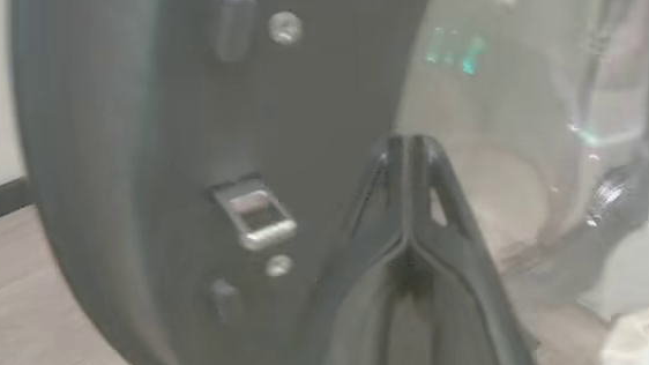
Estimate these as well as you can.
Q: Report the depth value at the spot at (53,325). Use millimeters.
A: ~719 millimeters.
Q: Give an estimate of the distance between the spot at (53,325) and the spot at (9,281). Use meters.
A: ~0.094 meters.
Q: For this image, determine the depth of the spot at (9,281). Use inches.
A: ~30.0 inches.
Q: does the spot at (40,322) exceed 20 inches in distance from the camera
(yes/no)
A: Yes.
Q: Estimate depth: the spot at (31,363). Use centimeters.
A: ~67.9 centimeters.
